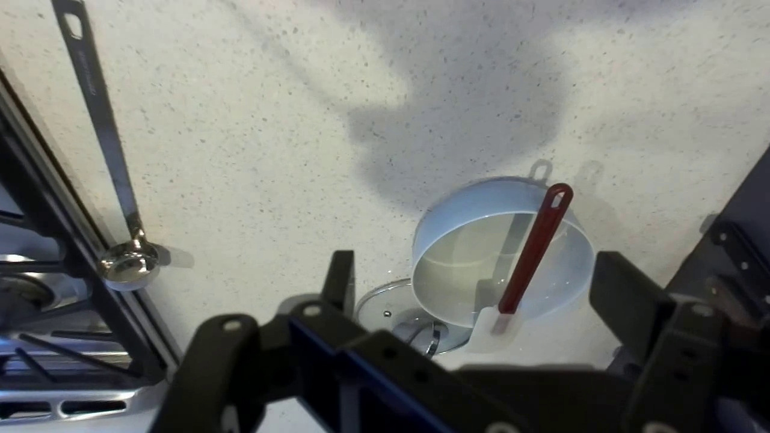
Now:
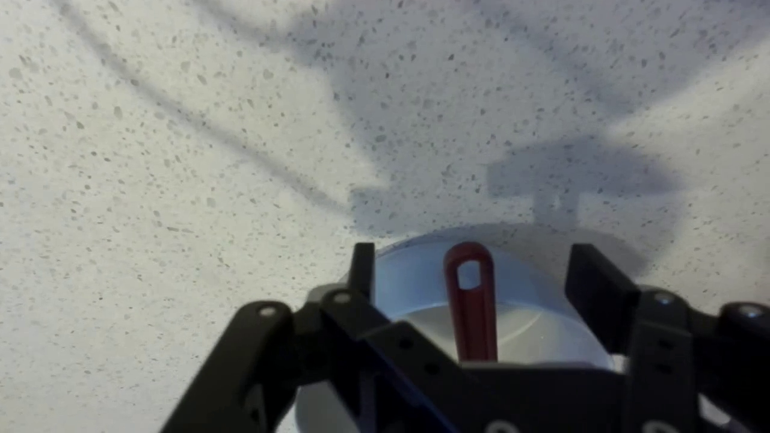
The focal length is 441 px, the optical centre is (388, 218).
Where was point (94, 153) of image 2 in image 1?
[362, 79]
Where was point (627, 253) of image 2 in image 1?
[612, 217]
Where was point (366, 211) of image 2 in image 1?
[487, 154]
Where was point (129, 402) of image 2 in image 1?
[272, 238]
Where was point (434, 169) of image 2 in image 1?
[535, 140]
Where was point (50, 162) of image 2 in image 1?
[334, 78]
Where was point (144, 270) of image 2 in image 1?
[342, 154]
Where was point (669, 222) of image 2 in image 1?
[640, 205]
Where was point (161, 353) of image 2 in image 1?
[315, 210]
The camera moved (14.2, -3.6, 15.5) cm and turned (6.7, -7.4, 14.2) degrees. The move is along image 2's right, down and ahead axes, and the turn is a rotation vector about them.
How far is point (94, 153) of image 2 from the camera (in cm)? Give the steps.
Match in image 1: (362, 79)
Lens distortion: small
With the camera's turn undone = (362, 79) rotated by (-6.7, 7.4, -14.2) degrees = (392, 137)
Shift in x = 392 − 94 = 298 px
Pixels from centre = 392 − 388 = 4 px
Depth = (focal length × move right − pixels from centre × move ahead) / shift = (441 × 14.2 − 4 × 15.5) / 298 = (6262.2 − 62) / 298 = 6200.2 / 298 = 20.8 cm
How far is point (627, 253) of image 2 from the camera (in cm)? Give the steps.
Match in image 1: (612, 217)
Lens distortion: small
With the camera's turn undone = (612, 217) rotated by (-6.7, 7.4, -14.2) degrees = (687, 203)
Shift in x = 687 − 627 = 60 px
Pixels from centre = 687 − 388 = 299 px
Depth = (focal length × move right − pixels from centre × move ahead) / shift = (441 × 14.2 − 299 × 15.5) / 60 = (6262.2 − 4634.5) / 60 = 1627.7 / 60 = 27.1 cm
